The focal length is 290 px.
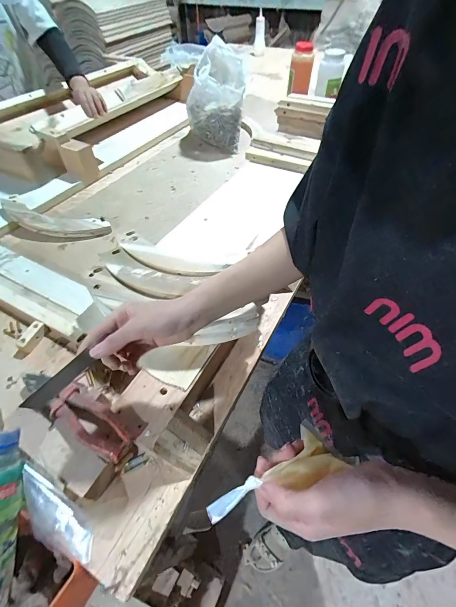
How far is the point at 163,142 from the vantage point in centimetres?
100.2

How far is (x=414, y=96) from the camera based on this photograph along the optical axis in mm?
168

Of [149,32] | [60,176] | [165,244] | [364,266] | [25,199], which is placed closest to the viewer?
[364,266]

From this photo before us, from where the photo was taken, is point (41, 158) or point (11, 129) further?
point (11, 129)

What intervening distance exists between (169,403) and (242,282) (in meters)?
0.197

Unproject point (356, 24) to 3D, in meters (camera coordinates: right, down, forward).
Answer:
(0.882, -1.912, 1.994)

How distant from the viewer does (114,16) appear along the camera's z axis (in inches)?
64.30

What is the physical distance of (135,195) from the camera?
2.634 feet

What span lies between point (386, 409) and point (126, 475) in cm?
33.0

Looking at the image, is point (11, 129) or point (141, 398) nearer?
point (141, 398)

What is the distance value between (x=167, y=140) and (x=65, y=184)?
1.314ft

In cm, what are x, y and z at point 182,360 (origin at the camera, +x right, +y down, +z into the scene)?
(-6.8, 8.6, 43.9)

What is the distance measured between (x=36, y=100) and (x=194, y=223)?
2.767ft

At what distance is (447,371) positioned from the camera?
18.6cm

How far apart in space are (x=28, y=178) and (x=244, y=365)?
2.812ft

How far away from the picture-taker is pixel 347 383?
0.278m

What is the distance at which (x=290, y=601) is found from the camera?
883mm

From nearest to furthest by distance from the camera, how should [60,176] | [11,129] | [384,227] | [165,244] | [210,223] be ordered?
[384,227], [165,244], [210,223], [60,176], [11,129]

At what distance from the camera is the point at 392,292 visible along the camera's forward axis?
0.680ft

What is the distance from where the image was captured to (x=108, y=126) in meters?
0.985

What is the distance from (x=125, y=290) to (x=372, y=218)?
0.354 metres

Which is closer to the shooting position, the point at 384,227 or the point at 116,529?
the point at 384,227

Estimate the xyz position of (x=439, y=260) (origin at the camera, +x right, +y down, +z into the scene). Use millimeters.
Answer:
(127, -26, 175)
